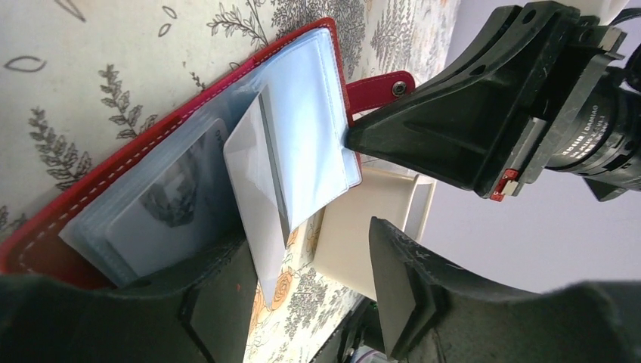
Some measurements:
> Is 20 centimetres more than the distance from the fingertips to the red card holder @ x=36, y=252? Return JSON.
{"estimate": true}
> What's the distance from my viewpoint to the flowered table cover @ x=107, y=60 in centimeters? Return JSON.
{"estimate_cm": 8.2}
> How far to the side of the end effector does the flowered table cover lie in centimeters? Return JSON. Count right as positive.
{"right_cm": -5.2}
